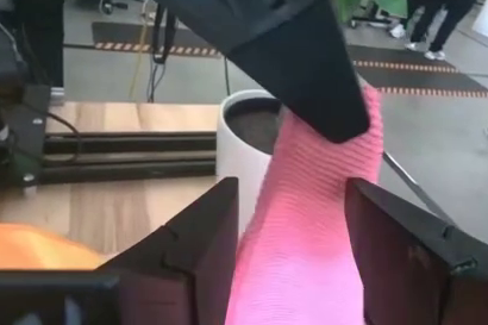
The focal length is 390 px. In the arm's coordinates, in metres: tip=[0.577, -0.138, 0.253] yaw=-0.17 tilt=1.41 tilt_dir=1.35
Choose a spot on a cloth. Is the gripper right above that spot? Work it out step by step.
Cloth: pixel (298, 287)
Spot straight below the gripper: (293, 190)
Offset right in the image ≈ 0.010 m
Offset up in the image ≈ -0.009 m
Image right, in the arm's axes = (cos(yaw), sin(yaw)) = (cos(-0.17), sin(-0.17)) = (0.986, -0.169)
Image up, in the arm's axes = (-sin(yaw), cos(yaw)) = (0.169, 0.986)
Move = offset right × image right + offset up × image up = 0.010 × (0.986, -0.169) + (-0.009) × (0.169, 0.986) = (0.008, -0.011) m
Target = tip + move = (0.577, -0.138) + (0.008, -0.011) = (0.585, -0.149) m
Length of the move = √(0.008² + (-0.011)²) = 0.014 m
Lined up (within 0.02 m)? 0.014 < 0.02, so yes
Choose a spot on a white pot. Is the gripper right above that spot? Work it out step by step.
White pot: pixel (243, 160)
Spot straight below the gripper: (293, 190)
Offset right in the image ≈ 0.013 m, after correcting for the viewing angle (in raw pixels, the point is left of the landing spot)
Offset up in the image ≈ 0.207 m
Image right, in the arm's axes = (cos(yaw), sin(yaw)) = (cos(-0.17), sin(-0.17)) = (0.986, -0.169)
Image up, in the arm's axes = (-sin(yaw), cos(yaw)) = (0.169, 0.986)
Move = offset right × image right + offset up × image up = 0.013 × (0.986, -0.169) + 0.207 × (0.169, 0.986) = (0.048, 0.202) m
Target = tip + move = (0.577, -0.138) + (0.048, 0.202) = (0.625, 0.064) m
Length of the move = √(0.048² + 0.202²) = 0.208 m
Lined up (within 0.02 m)? 0.208 ≥ 0.02, so no
